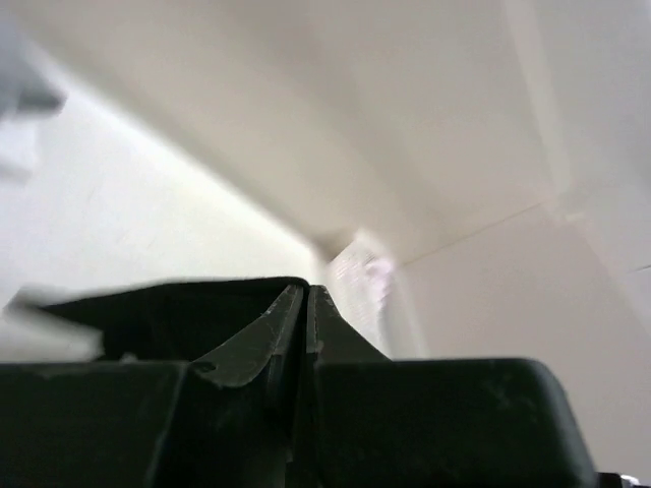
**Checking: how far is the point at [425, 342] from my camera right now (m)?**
0.958 m

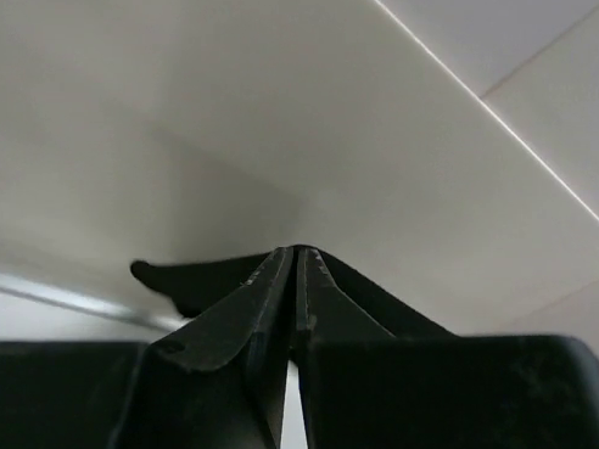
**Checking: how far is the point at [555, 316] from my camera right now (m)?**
0.885 m

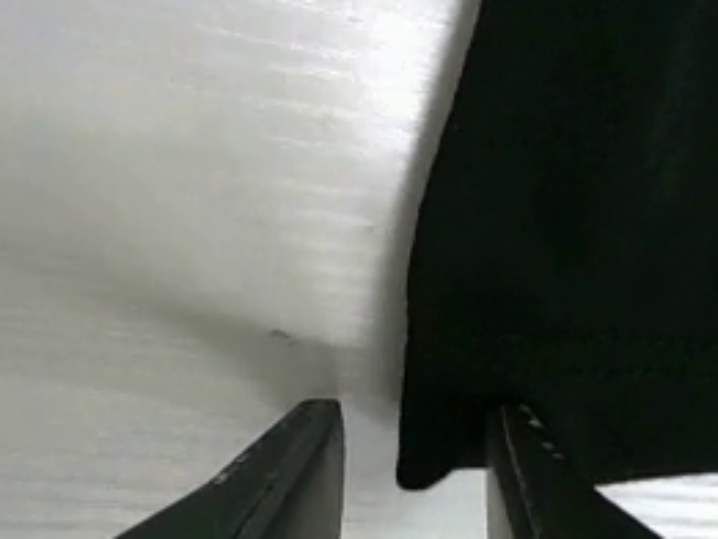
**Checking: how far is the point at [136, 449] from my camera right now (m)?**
0.153 m

